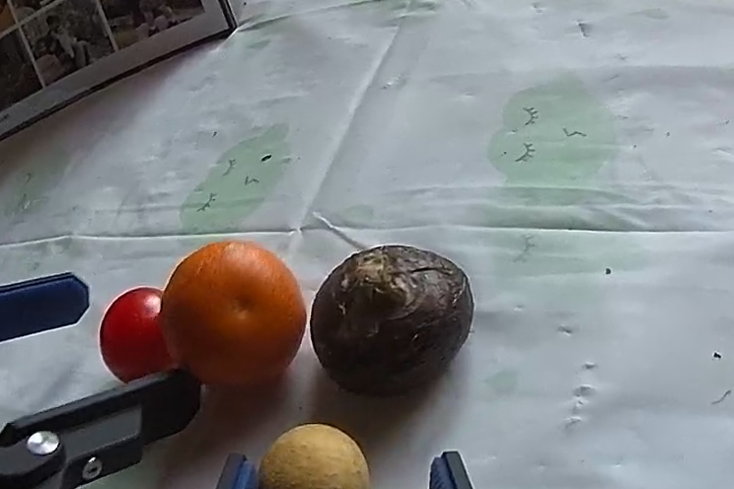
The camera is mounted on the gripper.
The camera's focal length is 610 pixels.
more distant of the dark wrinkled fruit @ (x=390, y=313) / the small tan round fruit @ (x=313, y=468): dark wrinkled fruit
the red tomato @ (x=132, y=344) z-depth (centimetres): 17
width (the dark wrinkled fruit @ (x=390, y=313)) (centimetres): 4
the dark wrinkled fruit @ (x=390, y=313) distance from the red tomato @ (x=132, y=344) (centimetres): 8
